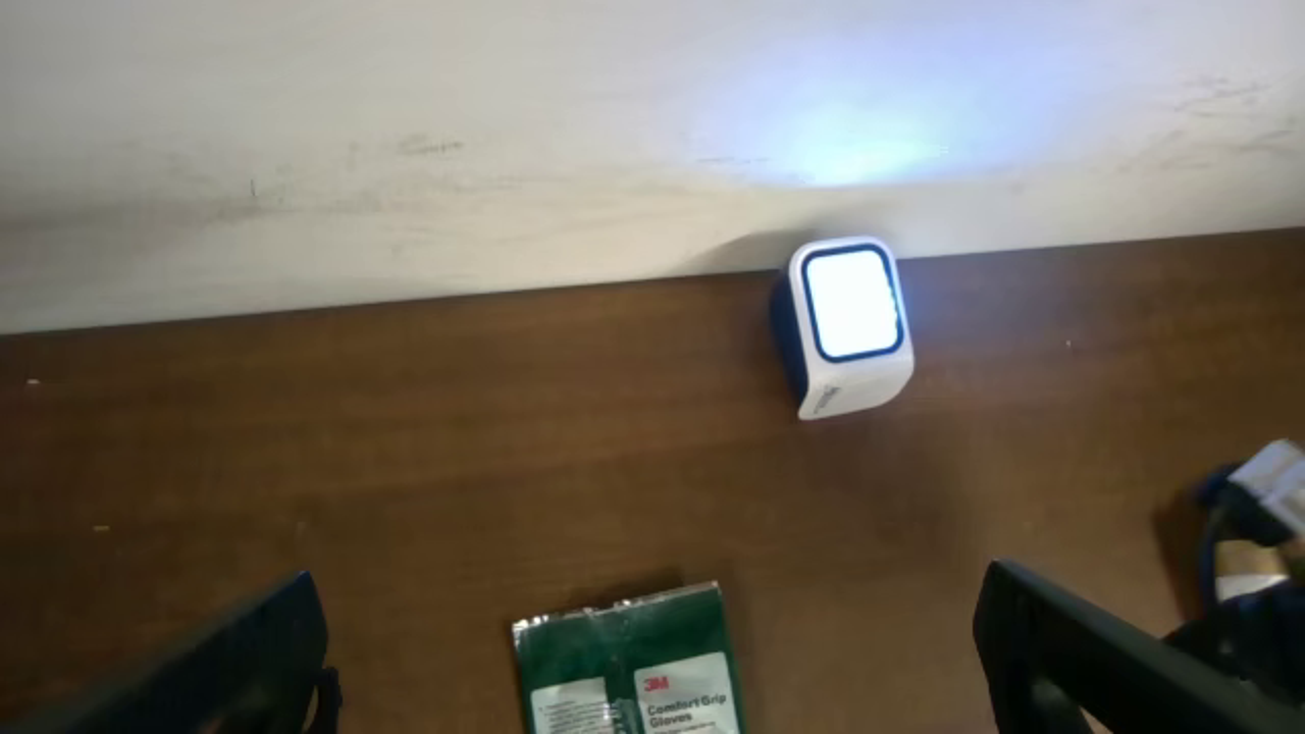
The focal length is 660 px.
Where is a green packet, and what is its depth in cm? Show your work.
Position in the image: (627, 665)
Edges: (522, 687), (732, 657)
Size in pixels = √((732 − 522)² + (687 − 657)²) = 212 px
Physical size ≈ 14.0 cm
Depth = focal length × physical size / size in pixels = 660 × 14.0 / 212 = 43.6 cm
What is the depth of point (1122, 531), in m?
0.536
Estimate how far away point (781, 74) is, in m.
0.381
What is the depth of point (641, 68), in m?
0.359
